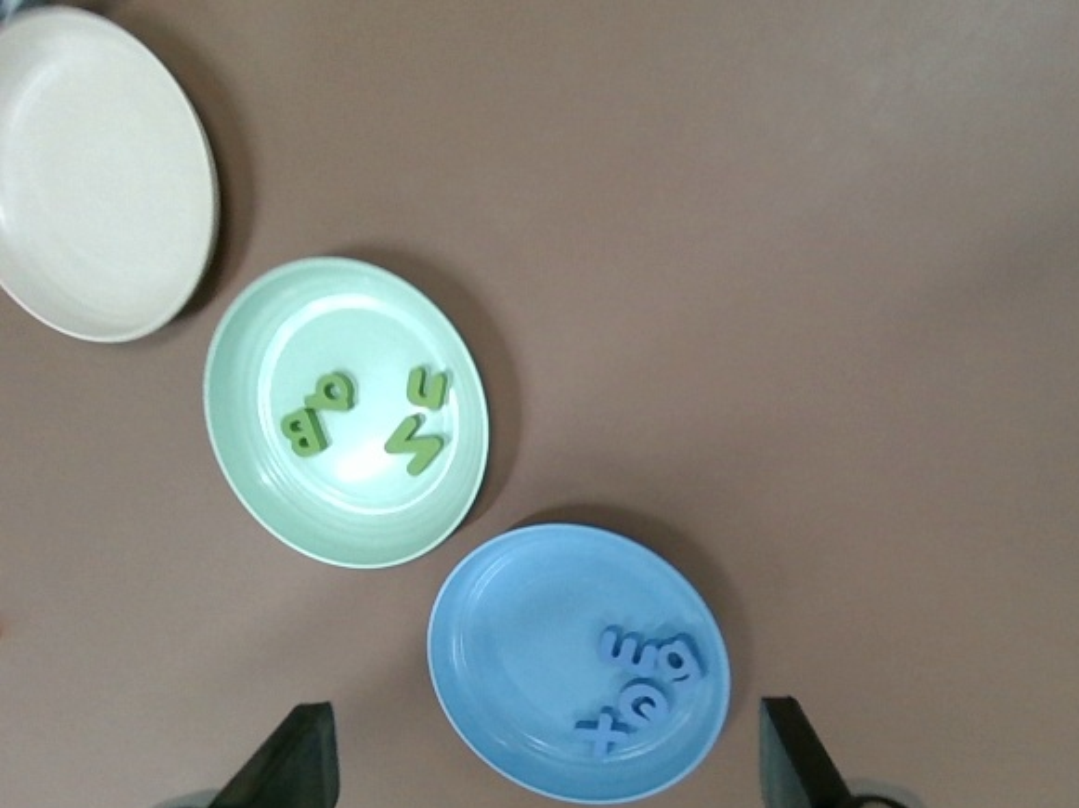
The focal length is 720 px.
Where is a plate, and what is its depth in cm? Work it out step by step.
Location: (580, 669)
Opposite edges: (469, 555), (687, 773)
Size in the image = √((687 - 469)² + (773 - 555)²) = 308 px
True size ≈ 19.5 cm
Depth = focal length × true size / size in the image = 720 × 19.5 / 308 = 45.6 cm
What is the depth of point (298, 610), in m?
0.524
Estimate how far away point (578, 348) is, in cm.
43.3
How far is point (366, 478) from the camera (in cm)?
47.6
